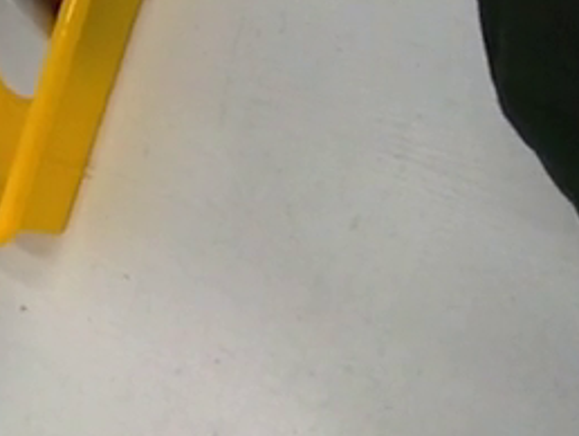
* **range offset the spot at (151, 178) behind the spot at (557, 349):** 166 millimetres
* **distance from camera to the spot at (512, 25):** 216 millimetres
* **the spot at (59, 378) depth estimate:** 602 millimetres
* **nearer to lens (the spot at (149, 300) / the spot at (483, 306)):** the spot at (483, 306)
